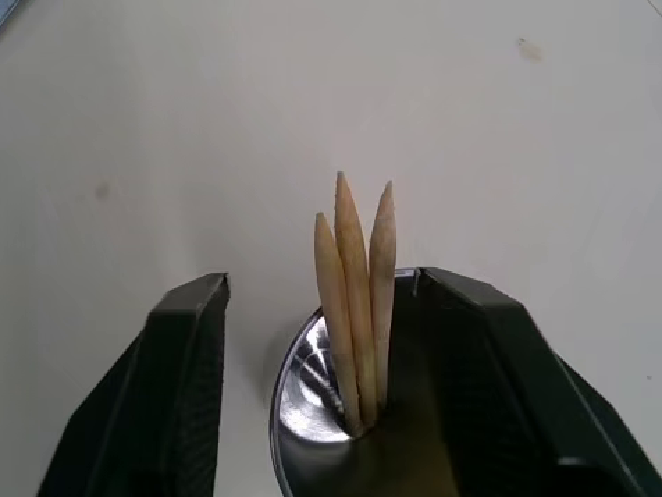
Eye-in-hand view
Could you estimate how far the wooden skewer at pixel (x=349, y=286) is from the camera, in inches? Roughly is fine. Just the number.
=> 5
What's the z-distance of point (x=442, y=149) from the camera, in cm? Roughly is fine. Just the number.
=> 23
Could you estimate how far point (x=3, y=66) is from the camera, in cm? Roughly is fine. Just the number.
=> 19
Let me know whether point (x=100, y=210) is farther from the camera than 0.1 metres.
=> Yes.
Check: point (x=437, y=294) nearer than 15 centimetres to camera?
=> Yes.
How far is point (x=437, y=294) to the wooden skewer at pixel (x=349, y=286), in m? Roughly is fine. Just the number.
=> 0.04
